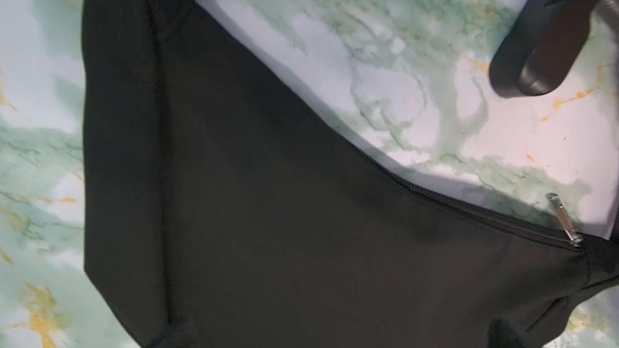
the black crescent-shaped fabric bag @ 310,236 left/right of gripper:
Left
